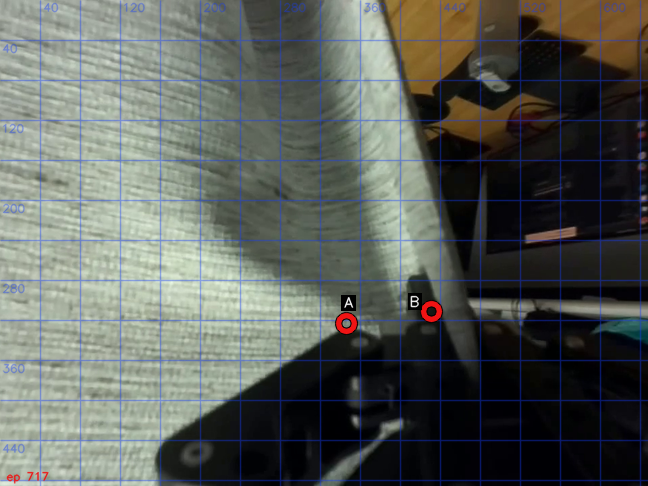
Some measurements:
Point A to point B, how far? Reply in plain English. My estimate is 43 mm.
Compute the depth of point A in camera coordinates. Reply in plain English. Somewhere near 173 mm.
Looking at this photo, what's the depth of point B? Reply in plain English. Around 137 mm.
